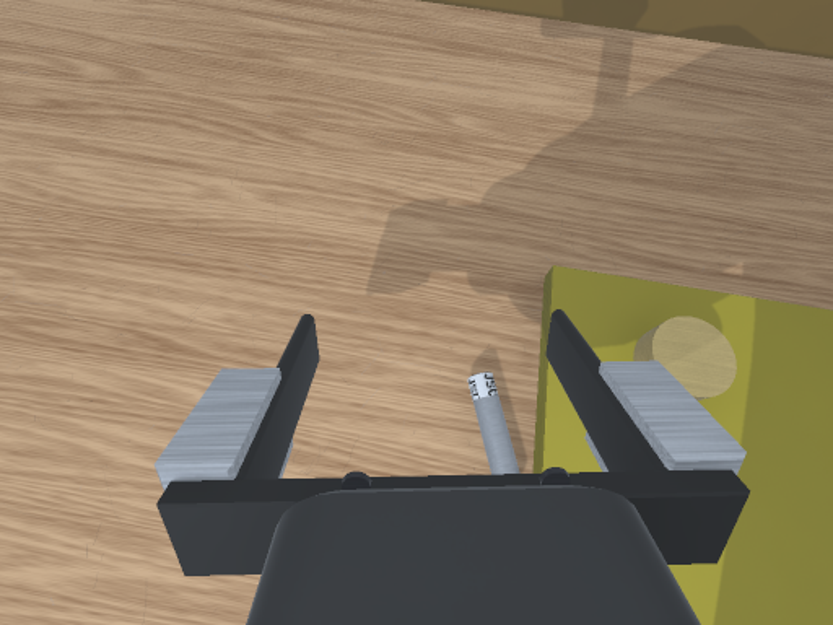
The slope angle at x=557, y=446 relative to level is 0 deg.
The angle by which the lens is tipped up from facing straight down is 22 deg.
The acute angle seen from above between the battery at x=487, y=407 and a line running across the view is 78 deg.
